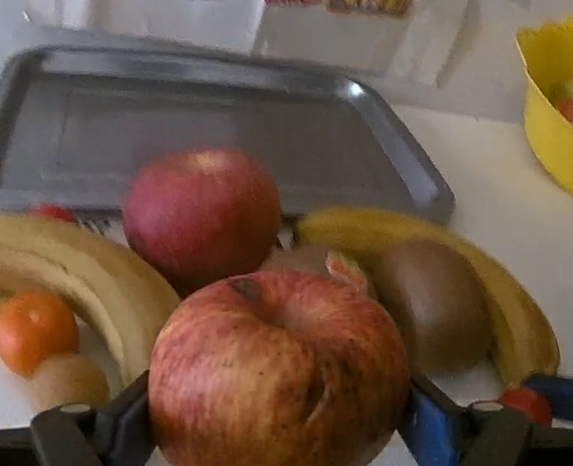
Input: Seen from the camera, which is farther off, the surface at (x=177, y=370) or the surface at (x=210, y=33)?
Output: the surface at (x=210, y=33)
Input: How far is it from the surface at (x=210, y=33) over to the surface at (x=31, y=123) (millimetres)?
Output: ~164 mm
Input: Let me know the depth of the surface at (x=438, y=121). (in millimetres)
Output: ~502 mm
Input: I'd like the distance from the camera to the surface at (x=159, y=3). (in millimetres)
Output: ~402 mm
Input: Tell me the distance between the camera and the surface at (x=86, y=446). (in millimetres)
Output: ~85 mm
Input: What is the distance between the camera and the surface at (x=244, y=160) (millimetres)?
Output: ~245 mm
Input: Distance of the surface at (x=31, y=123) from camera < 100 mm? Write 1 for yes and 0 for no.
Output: 0
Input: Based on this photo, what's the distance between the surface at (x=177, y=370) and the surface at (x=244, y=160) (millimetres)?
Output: ~142 mm
